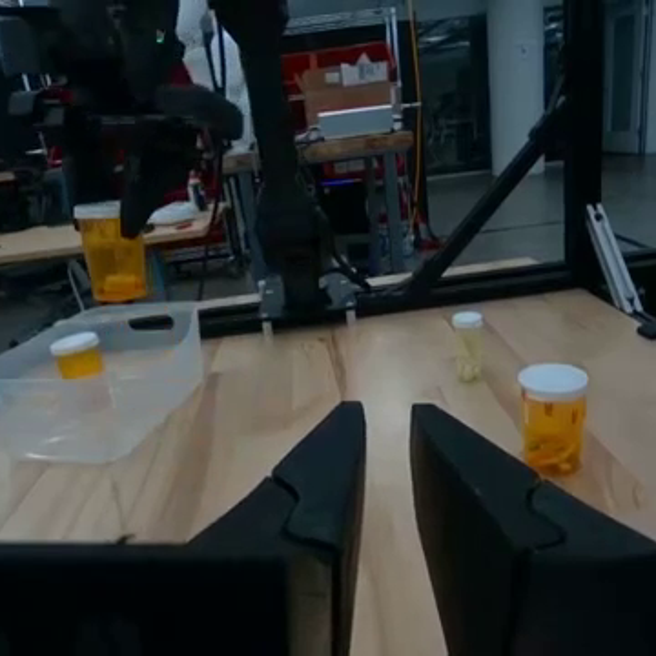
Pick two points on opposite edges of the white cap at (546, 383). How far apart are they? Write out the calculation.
Actual size ≈ 4.3 cm
Edges: (520, 383), (587, 383)
Size in pixels = 587 − 520 = 67 px
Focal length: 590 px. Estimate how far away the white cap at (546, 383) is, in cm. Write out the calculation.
Distance = focal length × actual size ÷ size in pixels = 590 × 4.3 ÷ 67 = 37.9 cm
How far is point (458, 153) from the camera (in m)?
5.137
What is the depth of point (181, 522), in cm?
40.5
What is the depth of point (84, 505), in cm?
43.8
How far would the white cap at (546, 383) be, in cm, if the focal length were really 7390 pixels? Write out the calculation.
Distance = focal length × actual size ÷ size in pixels = 7390 × 4.3 ÷ 67 = 474.3 cm
